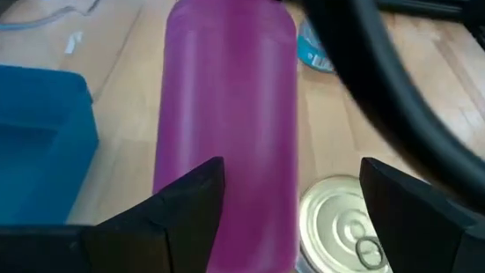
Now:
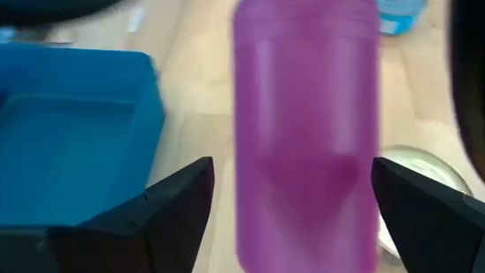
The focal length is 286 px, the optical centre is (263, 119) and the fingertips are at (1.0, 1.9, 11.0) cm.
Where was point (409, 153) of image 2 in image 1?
[348, 181]
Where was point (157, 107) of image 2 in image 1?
[90, 130]
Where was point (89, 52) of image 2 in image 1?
[16, 69]
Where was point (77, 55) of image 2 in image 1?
[3, 73]
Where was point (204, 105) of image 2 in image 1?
[145, 132]
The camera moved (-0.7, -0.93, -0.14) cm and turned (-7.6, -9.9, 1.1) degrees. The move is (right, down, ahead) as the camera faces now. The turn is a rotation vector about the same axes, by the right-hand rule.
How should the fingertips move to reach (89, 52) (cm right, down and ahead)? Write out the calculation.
Same point in image 1: (16, 69)
Lens distortion: small
With the camera's turn undone = (16, 69) rotated by (7.6, 9.9, -1.1) degrees = (85, 41)
Disparity in y = 41 - 52 = -11 px
Pixels from centre = 41 - 119 = -78 px
Depth = (focal length * move down - pixels from centre * move ahead) / disparity = (286 * (-0.93) - (-78) * (-0.14)) / (-11) = (-265.98 - 10.92) / (-11) = -276.9 / (-11) = 25.2 cm
Right of the camera ≈ -15.6 cm
Down from the camera ≈ -6.0 cm
Offset = (right, down, depth) - fingertips = (-15.6, -6.0, 25.2) - (1.0, 1.9, 11.0) = (-16.6, -7.9, 14.2) cm
Is that point where the fingertips would close? no
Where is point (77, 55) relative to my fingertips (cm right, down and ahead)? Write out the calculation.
Same point in image 1: (3, 73)
Lens distortion: small
With the camera's turn undone = (3, 73) rotated by (7.6, 9.9, -1.1) degrees = (75, 46)
Disparity in y = 46 - 55 = -9 px, too small to triangulate
Depth ≈ 25.2 cm
Right of the camera ≈ -16.6 cm
Down from the camera ≈ -5.7 cm
Offset = (right, down, depth) - fingertips = (-16.6, -5.7, 25.2) - (1.0, 1.9, 11.0) = (-17.6, -7.6, 14.2) cm
Is that point where the fingertips would close? no
